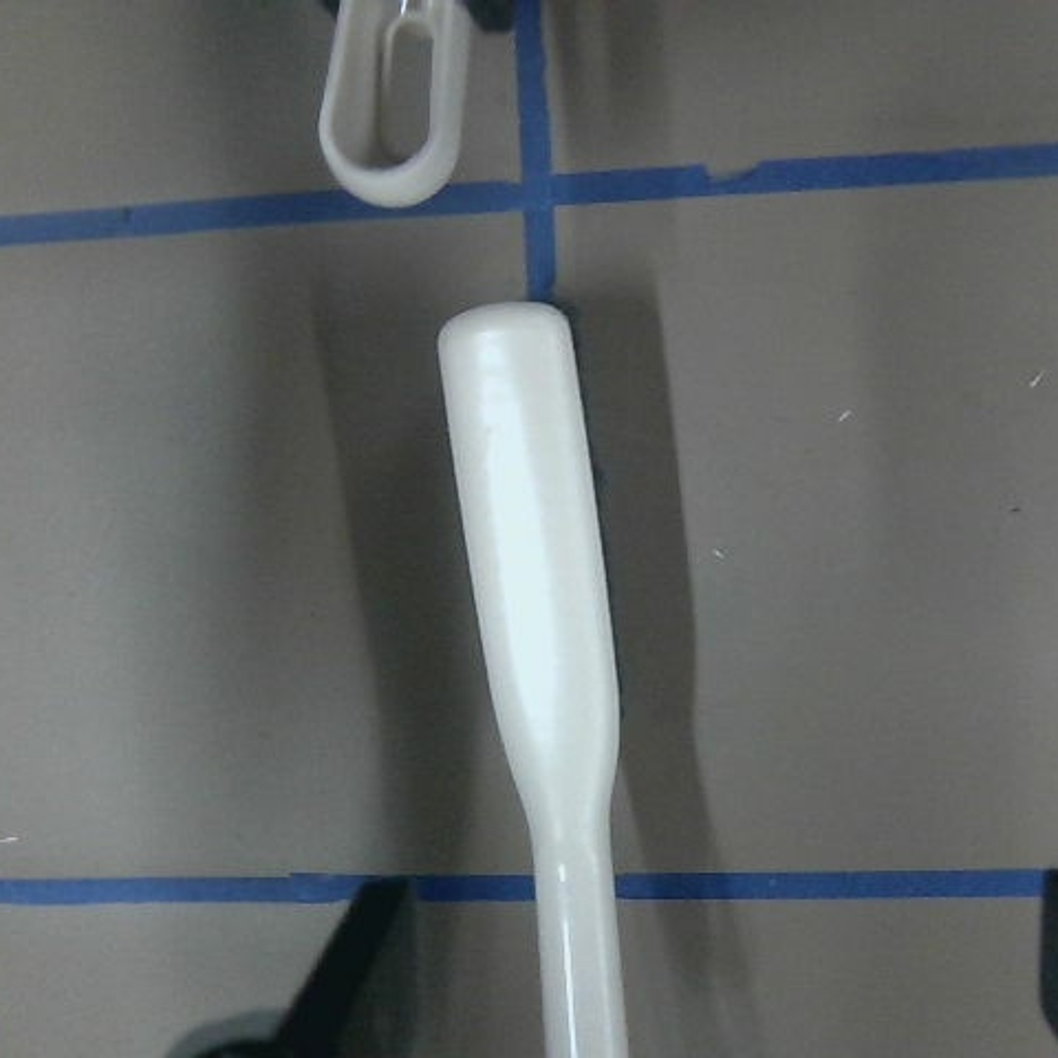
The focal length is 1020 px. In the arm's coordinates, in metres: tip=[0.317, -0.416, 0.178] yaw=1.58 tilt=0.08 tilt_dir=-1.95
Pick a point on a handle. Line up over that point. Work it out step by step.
Handle: pixel (505, 353)
Spot straight below the gripper: (729, 659)
Gap right in the picture ≈ -0.060 m
Gap up in the picture ≈ 0.099 m
Picture right, in the arm's axes = (cos(yaw), sin(yaw)) = (cos(1.58), sin(1.58)) = (-0.009, 1.000)
Picture up, in the arm's axes = (-sin(yaw), cos(yaw)) = (-1.000, -0.009)
Move = gap right × picture right + gap up × picture up = -0.060 × (-0.009, 1.000) + 0.099 × (-1.000, -0.009) = (-0.098, -0.061) m
New position = tip + move = (0.317, -0.416) + (-0.098, -0.061) = (0.219, -0.477) m
Distance to move = √((-0.098)² + (-0.061)²) = 0.115 m
Lined up before the move (within 0.02 m)? 0.115 ≥ 0.02, so no
